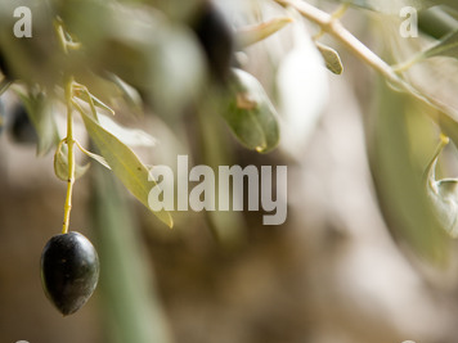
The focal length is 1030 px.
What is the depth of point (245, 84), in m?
0.252
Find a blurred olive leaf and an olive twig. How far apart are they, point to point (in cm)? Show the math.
Blurred olive leaf: pixel (404, 176), depth ≈ 23.9 cm
Olive twig: pixel (70, 154), depth ≈ 23.6 cm
Gap across the image ≈ 7.7 cm
Depth gap = 23.9 - 23.6 = 0.3 cm
Straight-line distance = √(gap across the image² + depth gap²) = √(7.7² + 0.3²) = 7.7 cm
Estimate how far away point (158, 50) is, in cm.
17.3
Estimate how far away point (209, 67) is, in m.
0.216
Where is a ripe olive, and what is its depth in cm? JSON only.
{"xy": [70, 271], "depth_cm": 23.9}
